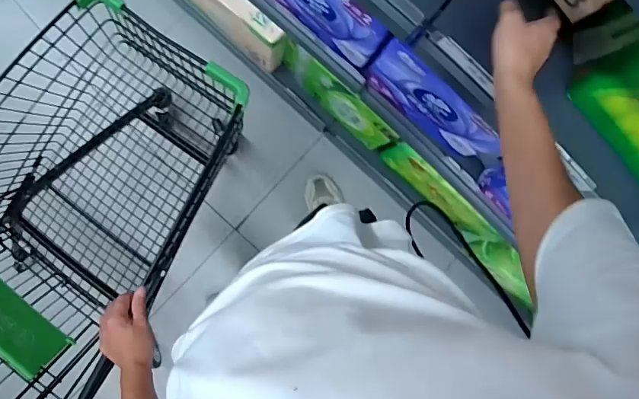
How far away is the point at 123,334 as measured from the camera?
590 mm

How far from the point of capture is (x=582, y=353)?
0.740 feet

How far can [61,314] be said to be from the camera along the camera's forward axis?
2.949 feet

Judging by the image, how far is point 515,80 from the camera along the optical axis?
0.44 m

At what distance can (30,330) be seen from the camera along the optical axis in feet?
2.63

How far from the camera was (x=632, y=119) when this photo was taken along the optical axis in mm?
505

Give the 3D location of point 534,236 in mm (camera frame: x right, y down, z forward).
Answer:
(208, 43, 423)

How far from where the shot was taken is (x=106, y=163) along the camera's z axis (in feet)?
3.22

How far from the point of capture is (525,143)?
43.1 cm

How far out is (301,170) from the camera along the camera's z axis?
1.45 m
